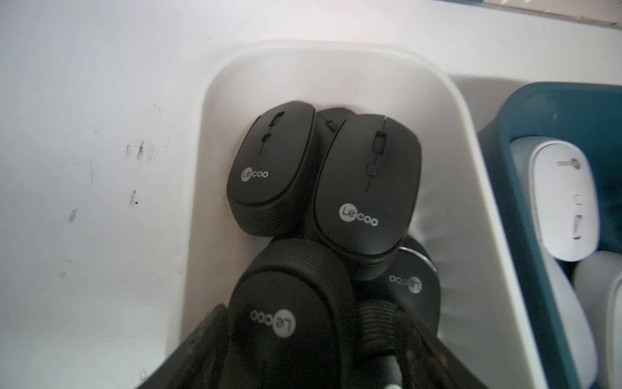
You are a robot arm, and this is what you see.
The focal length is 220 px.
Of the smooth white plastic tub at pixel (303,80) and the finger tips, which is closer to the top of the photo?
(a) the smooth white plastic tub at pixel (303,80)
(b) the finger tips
a
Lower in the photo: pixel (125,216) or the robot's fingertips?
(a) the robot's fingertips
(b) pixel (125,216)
a
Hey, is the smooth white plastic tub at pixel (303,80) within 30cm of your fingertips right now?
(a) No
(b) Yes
b
